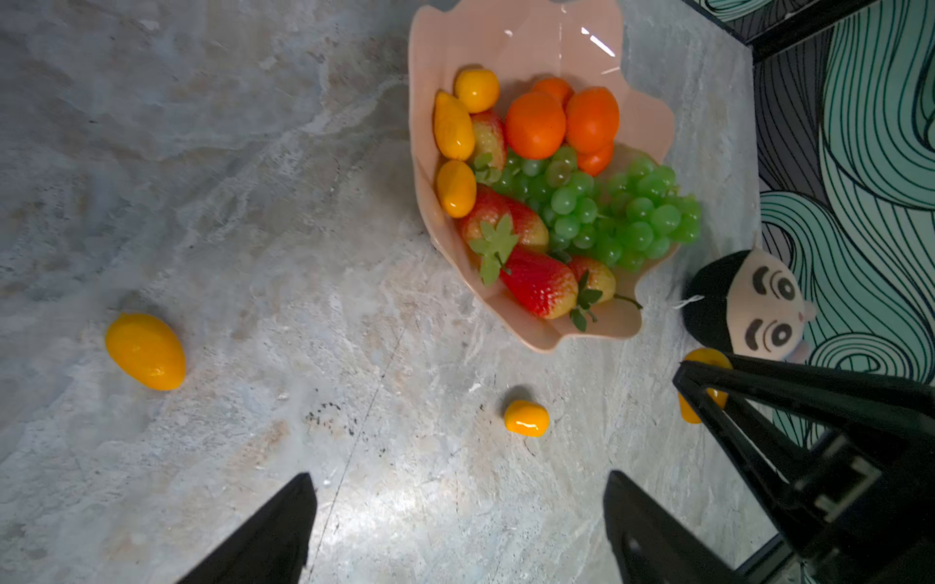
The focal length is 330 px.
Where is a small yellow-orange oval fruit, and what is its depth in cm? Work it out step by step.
Pixel: (527, 416)
Edge pixels: (505, 412), (548, 424)
Apparent size = sqrt((548 - 505)^2 + (424 - 412)^2) = 45 px
True size ≈ 3.6 cm
Depth = focal length * true size / apparent size = 330 * 3.6 / 45 = 26.4 cm
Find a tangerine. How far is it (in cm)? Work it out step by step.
Pixel: (533, 114)
Edge pixels: (505, 125), (565, 125)
Apparent size = 565 - 505 = 60 px
True size ≈ 4.1 cm
Depth = focal length * true size / apparent size = 330 * 4.1 / 60 = 22.5 cm
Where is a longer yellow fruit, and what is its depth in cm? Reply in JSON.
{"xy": [144, 347], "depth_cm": 15.1}
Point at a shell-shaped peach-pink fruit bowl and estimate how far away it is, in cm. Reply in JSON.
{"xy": [527, 39], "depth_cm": 24.7}
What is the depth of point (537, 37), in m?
0.25
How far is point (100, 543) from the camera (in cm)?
15.8
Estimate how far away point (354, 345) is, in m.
0.22
